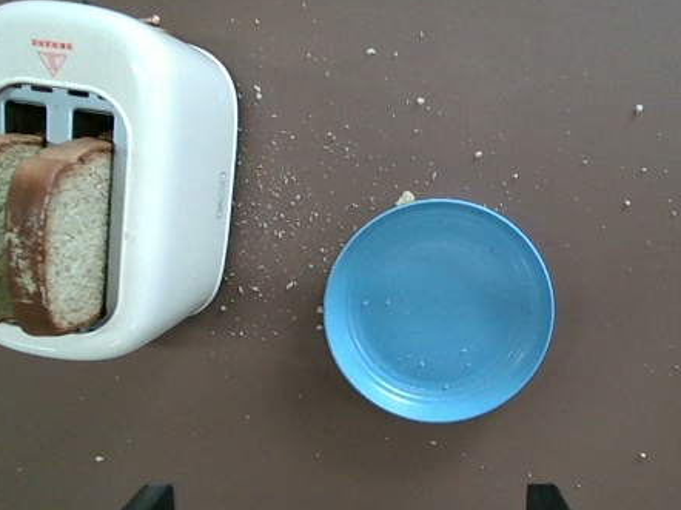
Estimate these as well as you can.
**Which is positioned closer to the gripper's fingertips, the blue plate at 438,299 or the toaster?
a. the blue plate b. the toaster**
b

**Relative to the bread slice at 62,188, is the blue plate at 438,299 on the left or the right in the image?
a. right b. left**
a

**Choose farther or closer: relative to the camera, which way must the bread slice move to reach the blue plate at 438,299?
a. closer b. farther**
b

